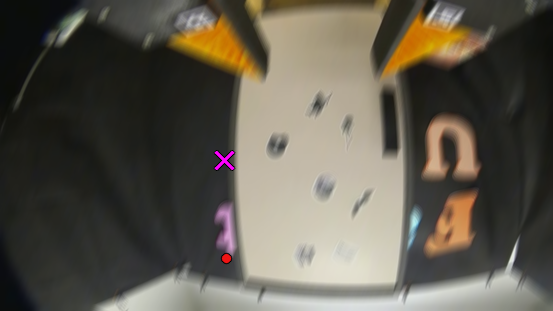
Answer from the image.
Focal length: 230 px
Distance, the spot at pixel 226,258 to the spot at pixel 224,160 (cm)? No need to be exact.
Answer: roughly 59cm
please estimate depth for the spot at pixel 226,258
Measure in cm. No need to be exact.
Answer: That's 108cm.
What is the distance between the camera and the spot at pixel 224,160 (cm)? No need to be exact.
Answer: Close to 109cm.
